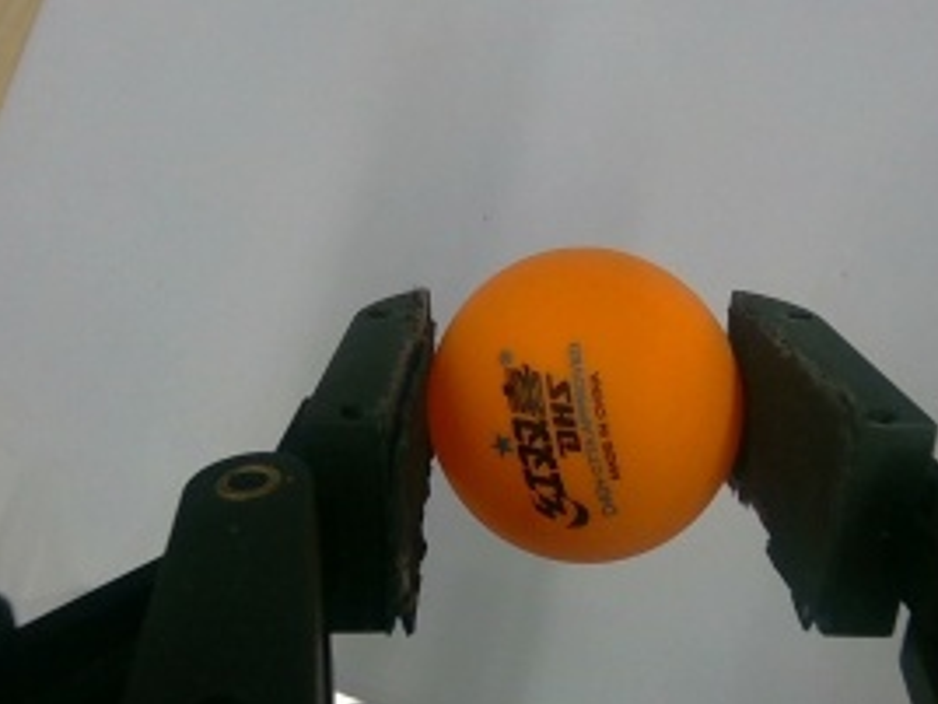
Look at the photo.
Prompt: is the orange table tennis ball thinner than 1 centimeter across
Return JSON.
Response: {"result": false}

